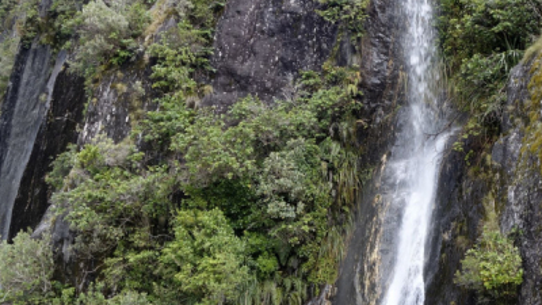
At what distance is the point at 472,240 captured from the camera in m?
9.85

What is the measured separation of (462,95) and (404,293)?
15.2ft

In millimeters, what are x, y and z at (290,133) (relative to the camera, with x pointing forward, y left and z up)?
(14114, -489, 474)

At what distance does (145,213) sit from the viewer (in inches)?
568

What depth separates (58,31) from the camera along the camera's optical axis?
82.0 ft

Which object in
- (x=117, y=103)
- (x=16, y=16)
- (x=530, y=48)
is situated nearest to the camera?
(x=530, y=48)

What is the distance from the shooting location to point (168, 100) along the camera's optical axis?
1553cm

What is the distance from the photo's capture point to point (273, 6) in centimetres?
1626

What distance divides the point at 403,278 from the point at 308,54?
658 centimetres

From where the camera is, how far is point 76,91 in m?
19.6

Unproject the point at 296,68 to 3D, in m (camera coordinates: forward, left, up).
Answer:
(15.46, -0.68, 2.25)

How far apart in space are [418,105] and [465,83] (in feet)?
5.27

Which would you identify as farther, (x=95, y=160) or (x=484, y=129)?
(x=95, y=160)

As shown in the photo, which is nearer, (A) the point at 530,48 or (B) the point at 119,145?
(A) the point at 530,48

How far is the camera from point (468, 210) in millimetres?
10208

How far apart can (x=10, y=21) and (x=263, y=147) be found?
3826cm

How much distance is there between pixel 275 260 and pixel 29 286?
6094 millimetres

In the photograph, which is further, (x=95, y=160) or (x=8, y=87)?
(x=8, y=87)

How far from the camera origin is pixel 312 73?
1494 cm

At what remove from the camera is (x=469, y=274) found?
8.97m

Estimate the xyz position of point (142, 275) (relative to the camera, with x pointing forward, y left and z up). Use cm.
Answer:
(1411, 293, -281)

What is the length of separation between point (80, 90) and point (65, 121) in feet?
3.84

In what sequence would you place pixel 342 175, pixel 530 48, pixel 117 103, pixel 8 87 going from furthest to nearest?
pixel 8 87, pixel 117 103, pixel 342 175, pixel 530 48
